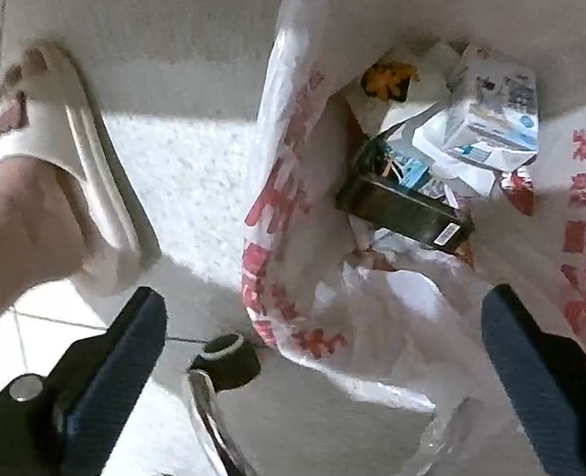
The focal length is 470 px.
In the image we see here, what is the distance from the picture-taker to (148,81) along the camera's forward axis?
0.41 meters

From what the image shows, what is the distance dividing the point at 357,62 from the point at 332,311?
0.17 meters

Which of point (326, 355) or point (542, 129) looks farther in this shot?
point (542, 129)

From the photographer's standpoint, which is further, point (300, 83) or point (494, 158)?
point (494, 158)

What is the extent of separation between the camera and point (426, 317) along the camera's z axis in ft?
0.83

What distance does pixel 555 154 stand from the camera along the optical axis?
318mm

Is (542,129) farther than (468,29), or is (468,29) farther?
(542,129)

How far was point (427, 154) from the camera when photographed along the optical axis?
353 mm

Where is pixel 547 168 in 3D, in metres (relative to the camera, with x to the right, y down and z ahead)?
(0.199, -0.049, 0.328)

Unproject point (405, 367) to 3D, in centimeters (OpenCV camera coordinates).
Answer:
(5.7, 6.9, 23.4)

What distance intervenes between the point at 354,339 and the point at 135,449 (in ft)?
1.47

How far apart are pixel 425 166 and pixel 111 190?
278 mm

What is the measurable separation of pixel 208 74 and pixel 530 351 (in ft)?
1.27

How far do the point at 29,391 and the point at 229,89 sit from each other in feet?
1.23

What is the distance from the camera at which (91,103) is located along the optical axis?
42.4cm

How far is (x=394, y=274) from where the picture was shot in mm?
280

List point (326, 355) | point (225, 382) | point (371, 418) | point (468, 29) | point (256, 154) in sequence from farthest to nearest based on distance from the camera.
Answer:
point (371, 418)
point (225, 382)
point (468, 29)
point (326, 355)
point (256, 154)

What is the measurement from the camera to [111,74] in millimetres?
413

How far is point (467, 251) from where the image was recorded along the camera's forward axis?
387 mm

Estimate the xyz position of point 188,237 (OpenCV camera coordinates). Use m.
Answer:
(-0.102, 0.001, 0.456)

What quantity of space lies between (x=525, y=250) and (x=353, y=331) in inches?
6.81

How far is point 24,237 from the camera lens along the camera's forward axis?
13.30 inches

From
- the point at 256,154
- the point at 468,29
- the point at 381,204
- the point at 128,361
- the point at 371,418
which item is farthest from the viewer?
the point at 371,418
